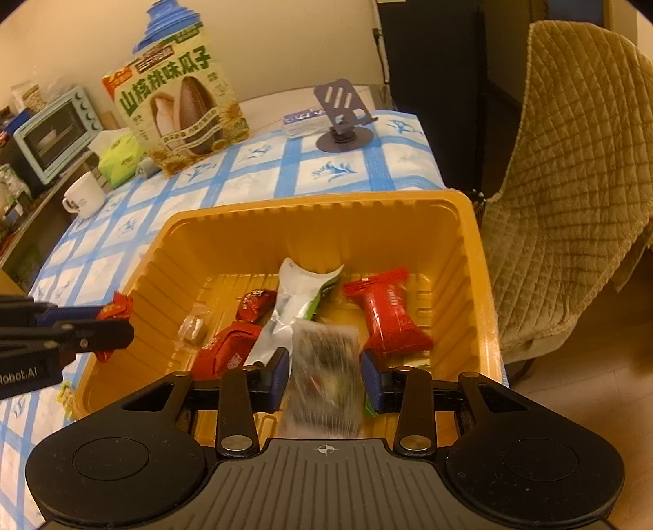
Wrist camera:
how far point (178, 393) from point (152, 286)
1) 8.0 in
2) 12.2 in
Answer: 1) 8.0 in
What's the distance to the white mug at (84, 196) from the camera position?
1) 19.3 in
2) 3.2 in
3) 10.6 in
4) 5.9 in
Answer: 1) 19.3 in
Say which is nearer to the lens: the orange tray at (469, 253) or point (385, 145).
1) point (385, 145)
2) the orange tray at (469, 253)
Answer: 2) the orange tray at (469, 253)
Camera distance of point (136, 62)?
1) 9.0 in
2) 12.9 in
3) 18.4 in
Answer: 2) 12.9 in
From this vantage point, how far off is point (178, 393)?
1) 2.9 in
2) 1.4 in
Answer: 1) 2.9 in
how far away is point (303, 69) from the white mug at (84, 196)
1) 34.2 in
2) 11.6 in
3) 19.9 in
Answer: 1) 34.2 in
